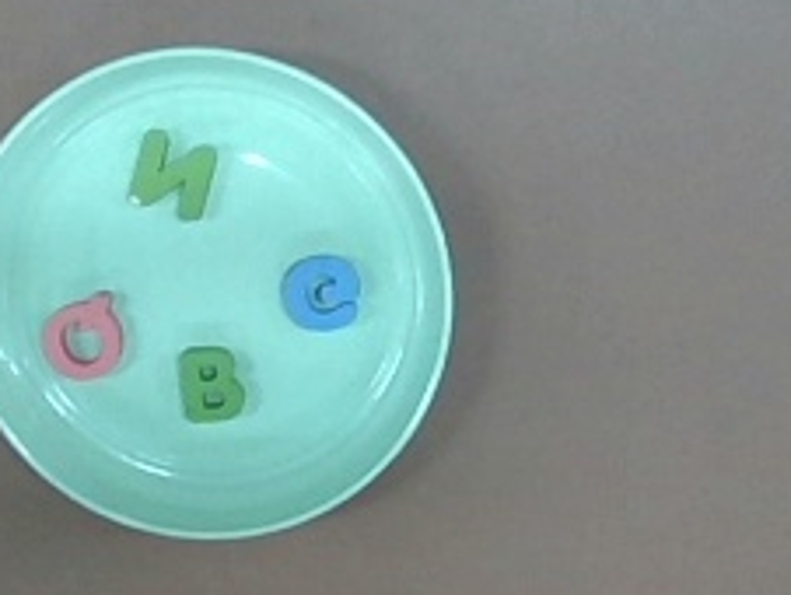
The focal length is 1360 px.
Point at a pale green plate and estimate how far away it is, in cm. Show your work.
Location: (197, 201)
Edges: (203, 50), (203, 537)
Size in pixels = 537 - 50 = 487 px
Real size ~ 19.7 cm
Depth = focal length * real size / size in pixels = 1360 * 19.7 / 487 = 55.0 cm
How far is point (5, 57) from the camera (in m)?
0.540
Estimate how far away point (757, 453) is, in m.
0.581
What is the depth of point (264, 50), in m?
0.540
